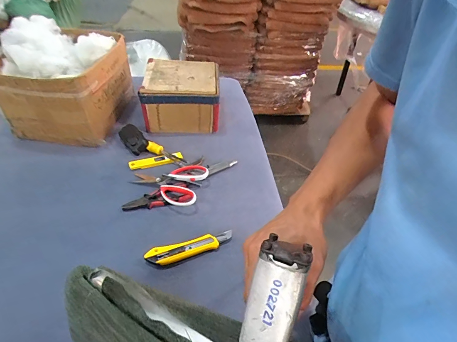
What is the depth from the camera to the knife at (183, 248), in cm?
57.8
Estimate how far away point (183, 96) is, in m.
0.835
